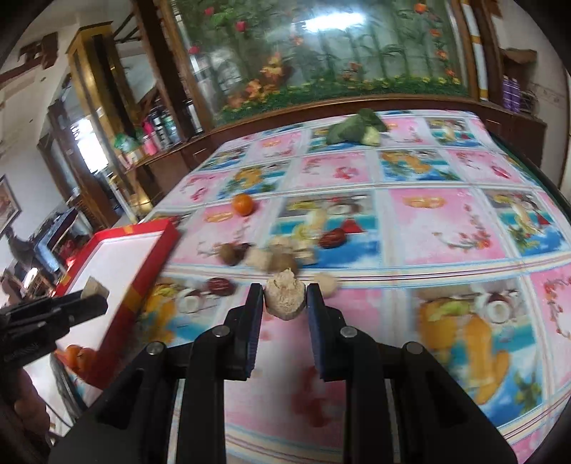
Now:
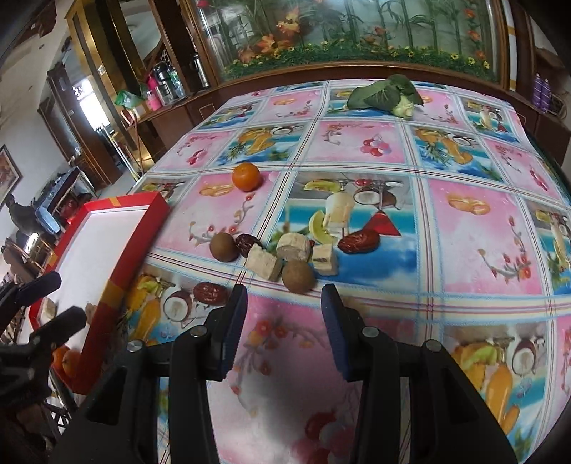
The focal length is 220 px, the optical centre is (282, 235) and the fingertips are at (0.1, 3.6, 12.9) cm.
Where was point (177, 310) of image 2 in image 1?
[190, 304]
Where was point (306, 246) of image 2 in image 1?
[292, 245]
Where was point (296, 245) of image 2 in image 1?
[283, 243]
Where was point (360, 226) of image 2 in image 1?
[333, 230]
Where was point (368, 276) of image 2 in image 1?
[340, 262]
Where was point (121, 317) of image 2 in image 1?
[139, 318]
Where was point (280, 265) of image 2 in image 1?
[273, 258]
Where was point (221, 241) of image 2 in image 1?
[225, 251]
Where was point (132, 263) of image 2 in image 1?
[149, 275]
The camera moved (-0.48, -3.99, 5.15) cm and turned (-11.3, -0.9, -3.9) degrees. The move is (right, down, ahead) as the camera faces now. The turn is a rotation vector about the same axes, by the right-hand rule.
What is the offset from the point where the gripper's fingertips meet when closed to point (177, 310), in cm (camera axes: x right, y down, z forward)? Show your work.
Match in image 1: (190, 304)
Lens distortion: significant, but it mostly cancels in the depth
Corrected for the turn = (190, 304) rotated by (11.3, 0.9, 3.9) degrees = (195, 252)
Shift in y = 252 - 310 = -58 px
Pixels from centre = 252 - 235 = 17 px
Depth = (focal length * move down - pixels from centre * move ahead) / shift = (220 * (-3.99) - 17 * 5.15) / (-58) = (-877.8 - 87.55) / (-58) = -965.35 / (-58) = 16.6 cm
Right of the camera: about -9.0 cm
Down from the camera: about 6.5 cm
Offset = (right, down, depth) - fingertips = (-9.0, 6.5, 16.6) - (0.1, 3.6, 12.9) = (-9.1, 2.9, 3.7) cm
Between the fingers? no
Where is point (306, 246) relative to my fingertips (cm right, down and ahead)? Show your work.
Match in image 1: (292, 245)
Lens distortion: small
Corrected for the turn = (292, 245) rotated by (11.3, 0.9, 3.9) degrees = (296, 202)
Shift in y = 202 - 246 = -44 px
Pixels from centre = 202 - 235 = -33 px
Depth = (focal length * move down - pixels from centre * move ahead) / shift = (220 * (-3.99) - (-33) * 5.15) / (-44) = (-877.8 - (-169.95)) / (-44) = -707.85 / (-44) = 16.1 cm
Right of the camera = (x - centre x) * depth / focal length = (306 - 282) * 16.1 / 220 = 1.8 cm
Down from the camera = (y - centre y) * depth / focal length = (246 - 235) * 16.1 / 220 = 0.8 cm
Offset = (right, down, depth) - fingertips = (1.8, 0.8, 16.1) - (0.1, 3.6, 12.9) = (1.7, -2.8, 3.2) cm
Between the fingers? no
